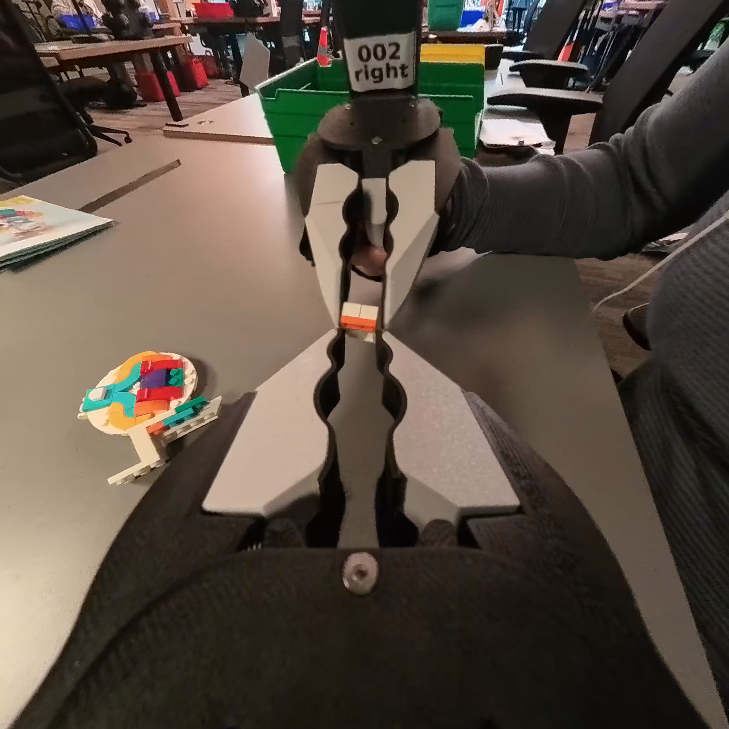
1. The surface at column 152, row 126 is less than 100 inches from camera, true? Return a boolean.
False
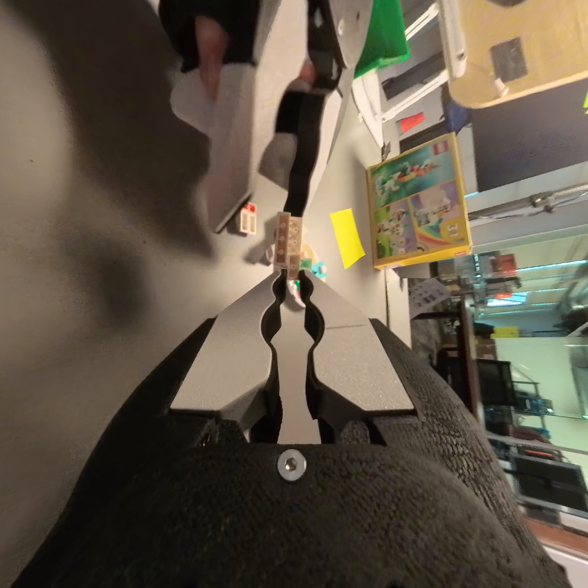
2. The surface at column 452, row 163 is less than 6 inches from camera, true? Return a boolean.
False
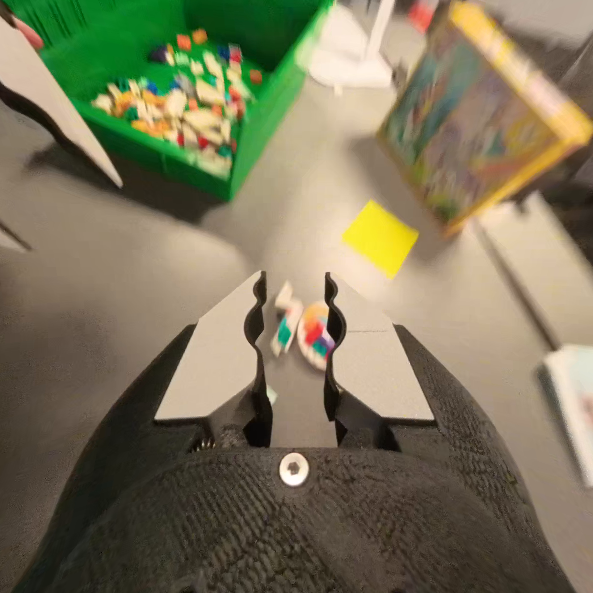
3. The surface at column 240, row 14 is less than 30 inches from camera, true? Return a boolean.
True
